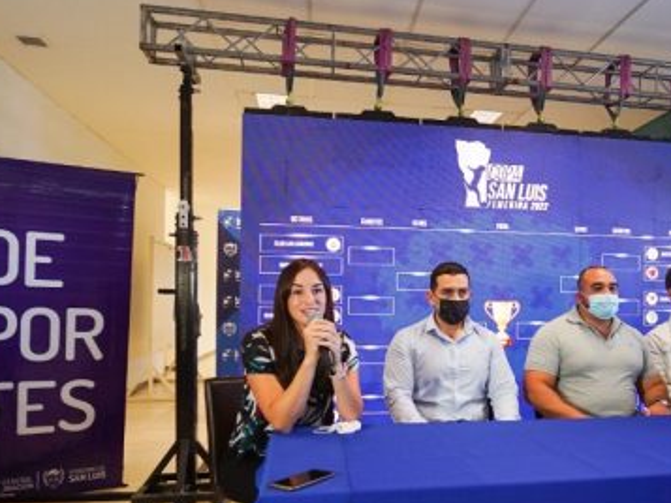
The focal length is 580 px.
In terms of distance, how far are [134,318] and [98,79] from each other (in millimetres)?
3367

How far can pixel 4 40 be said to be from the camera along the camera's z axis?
466cm

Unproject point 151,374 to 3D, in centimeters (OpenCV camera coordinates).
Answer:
(-238, 167, 832)

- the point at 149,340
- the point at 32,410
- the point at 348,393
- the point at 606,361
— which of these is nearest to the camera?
the point at 348,393

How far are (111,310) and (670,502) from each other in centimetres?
321

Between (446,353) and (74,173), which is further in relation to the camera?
(74,173)

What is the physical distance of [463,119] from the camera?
3798 mm

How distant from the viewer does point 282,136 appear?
3811mm

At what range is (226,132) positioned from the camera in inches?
266

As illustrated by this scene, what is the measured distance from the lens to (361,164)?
3.81 metres

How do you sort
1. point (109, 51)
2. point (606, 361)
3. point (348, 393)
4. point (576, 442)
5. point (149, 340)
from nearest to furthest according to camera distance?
point (576, 442) < point (348, 393) < point (606, 361) < point (109, 51) < point (149, 340)

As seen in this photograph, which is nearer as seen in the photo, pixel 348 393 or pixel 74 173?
pixel 348 393

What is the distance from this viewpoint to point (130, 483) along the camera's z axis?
4.07 meters

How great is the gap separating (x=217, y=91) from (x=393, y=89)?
1567mm

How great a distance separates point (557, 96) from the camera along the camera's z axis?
11.7 feet

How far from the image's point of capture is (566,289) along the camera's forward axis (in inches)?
149

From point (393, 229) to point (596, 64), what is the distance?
2155 millimetres

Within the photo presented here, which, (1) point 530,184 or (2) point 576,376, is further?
(1) point 530,184

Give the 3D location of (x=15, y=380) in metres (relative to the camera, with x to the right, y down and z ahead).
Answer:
(-1.71, 0.71, 3.53)

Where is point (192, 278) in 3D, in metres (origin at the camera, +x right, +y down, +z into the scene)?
(-0.75, 0.15, 3.39)

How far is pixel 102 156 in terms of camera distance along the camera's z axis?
7.46 m

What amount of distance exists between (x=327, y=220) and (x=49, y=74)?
2.99m

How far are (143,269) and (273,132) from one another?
17.6ft
